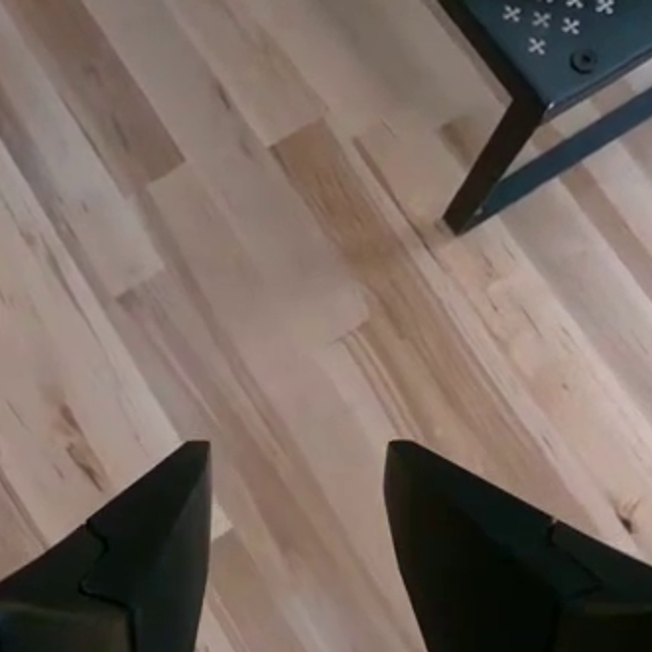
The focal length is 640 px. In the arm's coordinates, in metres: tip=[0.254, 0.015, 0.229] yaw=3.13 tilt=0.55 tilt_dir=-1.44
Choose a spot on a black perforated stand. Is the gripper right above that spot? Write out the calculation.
Black perforated stand: at (556, 46)
Where the gripper would land: (305, 469)
Gap right in the image ≈ 0.096 m
Gap up in the image ≈ 0.155 m
Image right, in the arm's axes = (cos(yaw), sin(yaw)) = (cos(3.13), sin(3.13)) = (-1.000, 0.012)
Image up, in the arm's axes = (-sin(yaw), cos(yaw)) = (-0.012, -1.000)
Move = gap right × image right + gap up × image up = 0.096 × (-1.000, 0.012) + 0.155 × (-0.012, -1.000) = (-0.098, -0.154) m
Goal = tip + move = (0.254, 0.015) + (-0.098, -0.154) = (0.156, -0.139) m
Length of the move = √((-0.098)² + (-0.154)²) = 0.183 m
Lined up (within 0.02 m)? 0.183 ≥ 0.02, so no
